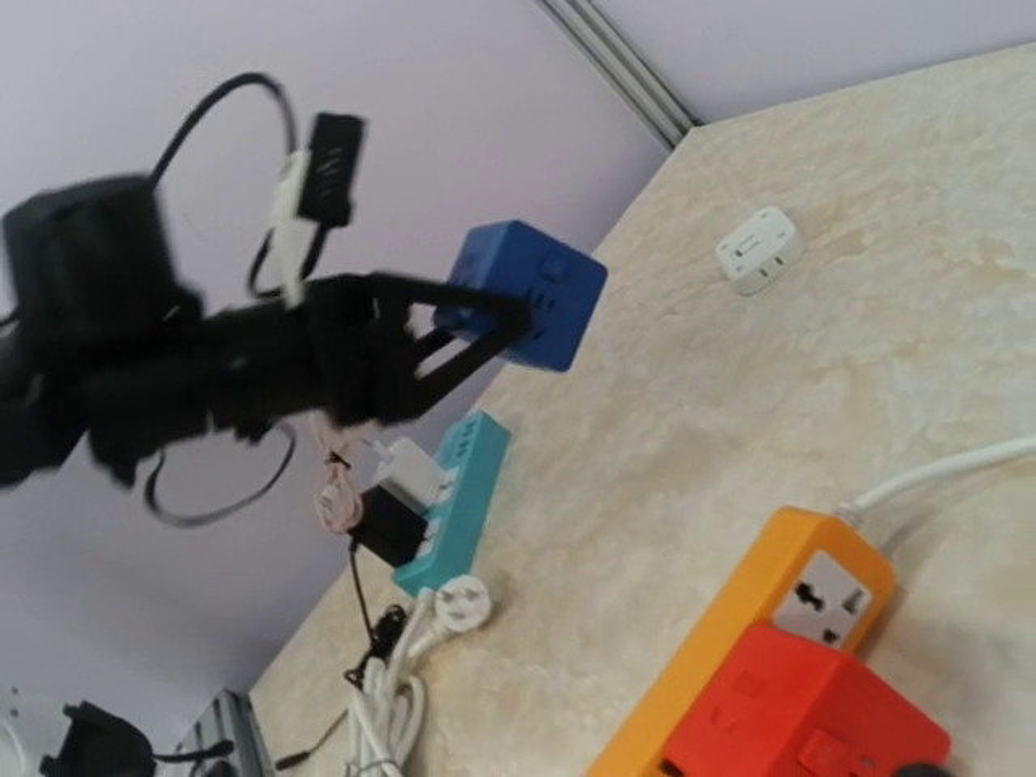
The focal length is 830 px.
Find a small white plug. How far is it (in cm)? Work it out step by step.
Location: (764, 246)
Edges: (727, 277), (793, 224)
Apparent size = √((793 − 727)² + (277 − 224)²) = 85 px
True size ≈ 5.6 cm
Distance = focal length × true size ÷ apparent size = 830 × 5.6 ÷ 85 = 54.7 cm
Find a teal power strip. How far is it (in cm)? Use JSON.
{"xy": [473, 449], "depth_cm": 62.6}
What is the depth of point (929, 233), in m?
0.438
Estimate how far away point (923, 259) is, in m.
0.429
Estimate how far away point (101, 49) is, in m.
0.635
